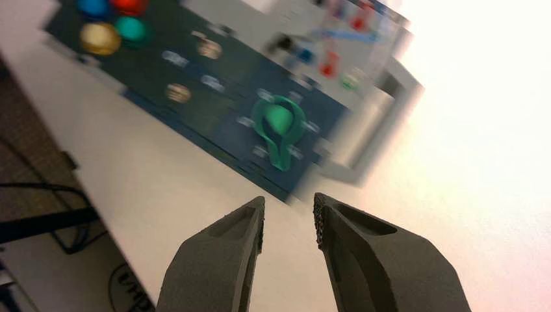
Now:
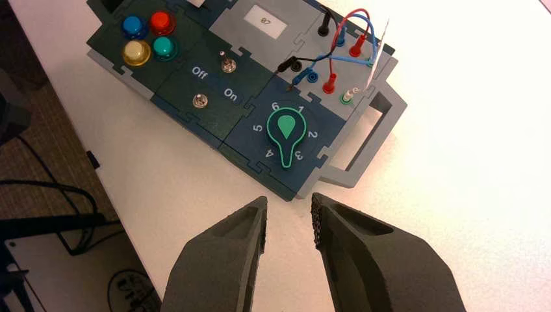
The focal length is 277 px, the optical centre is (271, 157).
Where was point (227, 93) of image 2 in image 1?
[207, 81]
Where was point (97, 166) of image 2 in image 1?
[74, 167]
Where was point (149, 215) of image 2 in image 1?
[136, 218]
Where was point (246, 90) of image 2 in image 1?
[230, 76]
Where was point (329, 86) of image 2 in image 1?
[329, 68]
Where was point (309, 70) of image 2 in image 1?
[304, 49]
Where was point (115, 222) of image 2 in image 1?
hidden
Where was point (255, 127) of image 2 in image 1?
[242, 121]
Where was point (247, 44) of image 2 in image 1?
[229, 21]
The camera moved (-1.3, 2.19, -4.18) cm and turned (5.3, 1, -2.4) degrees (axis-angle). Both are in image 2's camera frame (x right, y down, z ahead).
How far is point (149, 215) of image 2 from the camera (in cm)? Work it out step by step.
Match in image 1: (136, 218)
Lens distortion: small
Without the rotation = (136, 218) rotated by (-5.3, -1, 2.4) degrees = (123, 240)
Parallax in x = 123 - 149 = -26 px
Pixels from centre = 123 - 271 = -148 px
Depth = (focal length · move right - pixels from centre · move ahead) / parallax = (277 · (-1.3) - (-148) · (-4.18)) / (-26) = (-360.1 - 618.64) / (-26) = -978.74 / (-26) = 37.6 cm
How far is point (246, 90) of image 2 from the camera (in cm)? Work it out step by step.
Match in image 1: (230, 76)
Lens distortion: small
Without the rotation = (230, 76) rotated by (-5.3, -1, 2.4) degrees = (229, 101)
Parallax in x = 229 - 246 = -17 px
Pixels from centre = 229 - 271 = -42 px
Depth = (focal length · move right - pixels from centre · move ahead) / parallax = (277 · (-1.3) - (-42) · (-4.18)) / (-17) = (-360.1 - 175.56) / (-17) = -535.66 / (-17) = 31.5 cm
